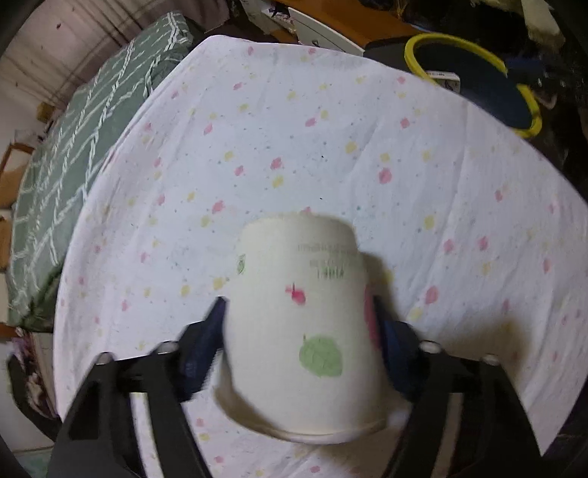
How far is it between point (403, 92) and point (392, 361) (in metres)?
0.189

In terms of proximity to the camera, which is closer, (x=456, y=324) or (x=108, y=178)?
(x=456, y=324)

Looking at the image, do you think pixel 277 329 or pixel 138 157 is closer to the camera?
pixel 277 329

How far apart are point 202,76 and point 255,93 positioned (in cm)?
7.2

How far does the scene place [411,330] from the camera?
0.279ft

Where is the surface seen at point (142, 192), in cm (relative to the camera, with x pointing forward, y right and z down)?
(17.3, -13.4, -4.2)

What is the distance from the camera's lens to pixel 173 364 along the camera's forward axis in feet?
0.227

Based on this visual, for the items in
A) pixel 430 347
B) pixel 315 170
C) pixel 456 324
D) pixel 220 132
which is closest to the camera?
pixel 430 347

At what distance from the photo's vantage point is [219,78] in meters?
0.179

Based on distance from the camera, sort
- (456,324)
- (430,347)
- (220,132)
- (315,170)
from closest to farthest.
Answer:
(430,347) → (456,324) → (315,170) → (220,132)

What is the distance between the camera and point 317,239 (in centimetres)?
9.2

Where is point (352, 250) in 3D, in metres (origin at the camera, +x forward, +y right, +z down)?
(0.100, 0.025, 0.005)

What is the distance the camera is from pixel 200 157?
0.169 meters

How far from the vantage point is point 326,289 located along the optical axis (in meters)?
0.085

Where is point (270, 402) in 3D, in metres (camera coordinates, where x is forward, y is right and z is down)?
(0.071, -0.009, 0.061)

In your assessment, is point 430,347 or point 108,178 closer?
point 430,347

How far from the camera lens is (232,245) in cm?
14.6

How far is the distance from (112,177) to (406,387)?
0.274 meters

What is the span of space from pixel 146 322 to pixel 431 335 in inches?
7.98

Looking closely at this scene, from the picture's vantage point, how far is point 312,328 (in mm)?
80

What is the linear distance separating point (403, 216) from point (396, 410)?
12.0cm

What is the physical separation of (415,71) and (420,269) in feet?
0.859

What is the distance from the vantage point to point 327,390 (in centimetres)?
7.2
